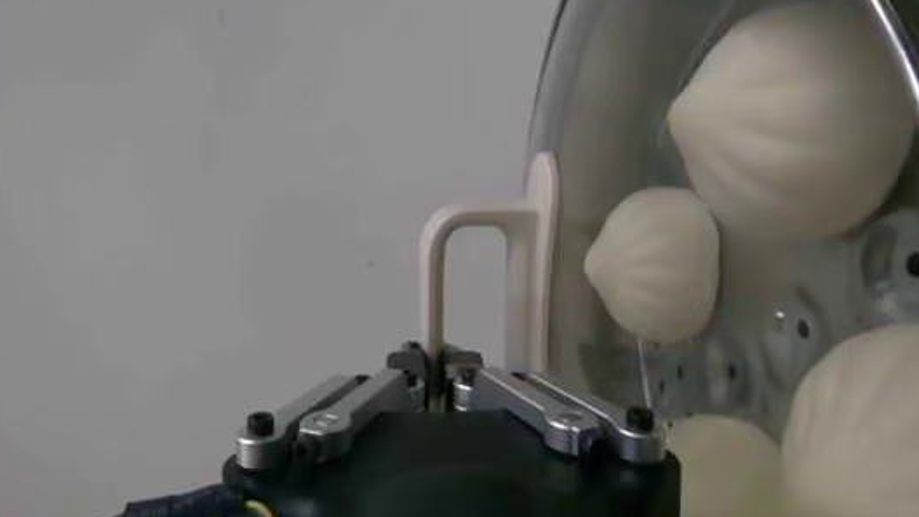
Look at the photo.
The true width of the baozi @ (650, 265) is 6.0 cm.
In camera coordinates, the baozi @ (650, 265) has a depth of 26.1 cm.
